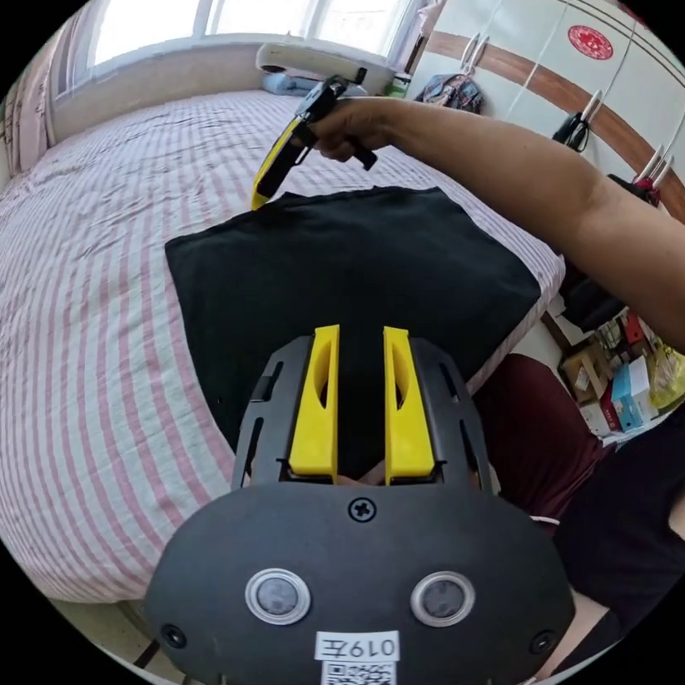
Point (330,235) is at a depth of 46.9 cm.
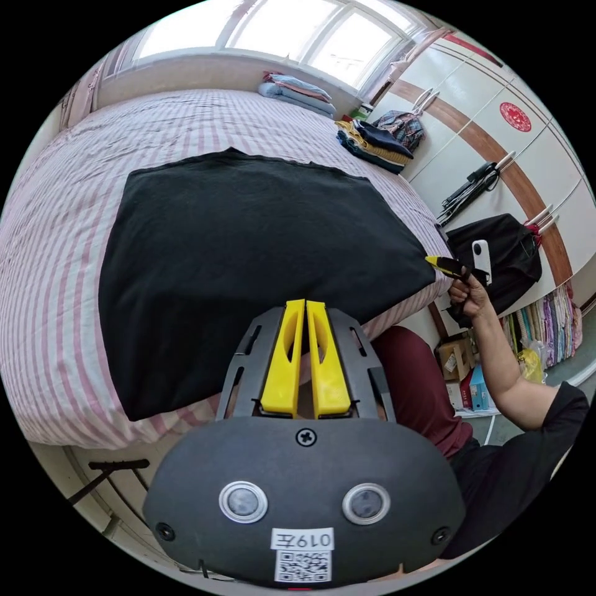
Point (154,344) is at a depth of 17.5 cm.
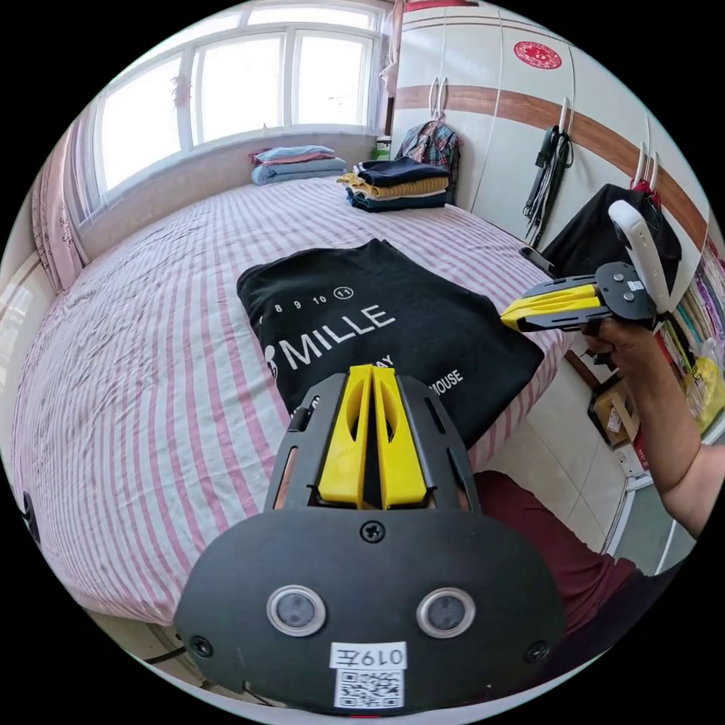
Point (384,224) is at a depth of 76.3 cm.
